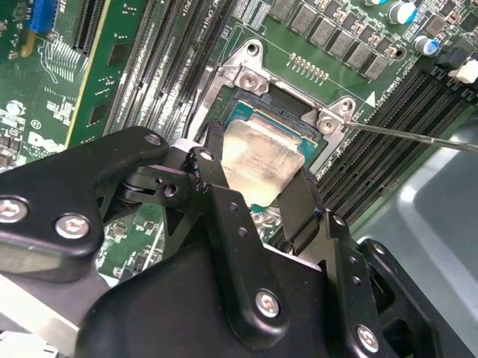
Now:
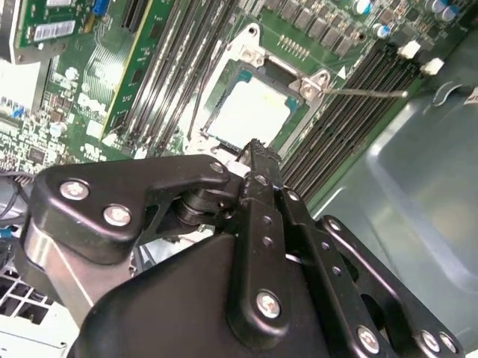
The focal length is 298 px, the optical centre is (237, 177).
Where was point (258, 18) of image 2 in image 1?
[259, 31]
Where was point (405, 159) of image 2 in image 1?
[457, 212]
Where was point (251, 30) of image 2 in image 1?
[251, 47]
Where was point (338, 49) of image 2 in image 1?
[369, 71]
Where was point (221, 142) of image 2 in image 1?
hidden
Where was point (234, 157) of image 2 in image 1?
hidden
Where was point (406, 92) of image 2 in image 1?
[454, 123]
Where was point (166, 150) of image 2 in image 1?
hidden
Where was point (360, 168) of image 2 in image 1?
[389, 213]
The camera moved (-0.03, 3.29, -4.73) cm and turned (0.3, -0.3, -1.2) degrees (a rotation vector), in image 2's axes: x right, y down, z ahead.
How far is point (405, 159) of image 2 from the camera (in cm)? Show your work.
Match in image 1: (457, 212)
Lens distortion: small
Corrected for the turn = (457, 212) rotated by (-0.3, 0.3, 1.2) degrees = (459, 218)
Shift in y = 218 - 159 = 59 px
Pixels from centre = 218 - 177 = 41 px
Depth = (focal length × move down - pixels from centre × move ahead) / shift = (298 × 3.29 - 41 × (-4.73)) / 59 = (980.42 - (-193.93)) / 59 = 1174.35 / 59 = 19.9 cm
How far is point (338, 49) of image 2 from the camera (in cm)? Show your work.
Match in image 1: (369, 71)
Lens distortion: small
Corrected for the turn = (369, 71) rotated by (-0.3, 0.3, 1.2) degrees = (373, 75)
Shift in x = 373 - 338 = 35 px
Pixels from centre = 373 - 237 = 136 px
Depth = (focal length × move right - pixels from centre × move ahead) / shift = (298 × (-0.03) - 136 × (-4.73)) / 35 = (-8.94 - (-643.28)) / 35 = 634.34 / 35 = 18.1 cm
